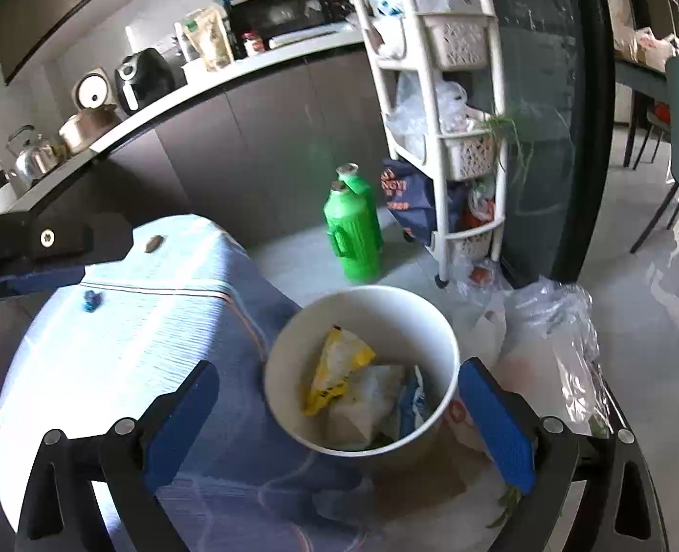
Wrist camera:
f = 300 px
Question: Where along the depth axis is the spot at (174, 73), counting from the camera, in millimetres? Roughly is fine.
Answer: 1009

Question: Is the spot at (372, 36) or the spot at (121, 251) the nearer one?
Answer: spot at (121, 251)

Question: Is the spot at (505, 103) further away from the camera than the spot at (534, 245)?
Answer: no

